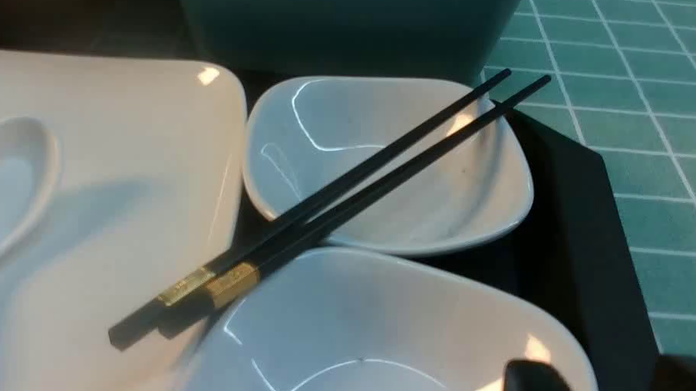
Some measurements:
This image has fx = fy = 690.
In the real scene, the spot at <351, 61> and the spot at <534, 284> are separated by 0.183 m, point to point.
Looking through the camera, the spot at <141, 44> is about 0.436 m away.
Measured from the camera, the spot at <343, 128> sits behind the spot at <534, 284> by 0.067 m.
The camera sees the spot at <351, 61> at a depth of 0.413 m.
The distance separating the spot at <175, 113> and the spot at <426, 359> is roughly 0.178 m.
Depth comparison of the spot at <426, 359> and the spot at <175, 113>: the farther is the spot at <175, 113>.
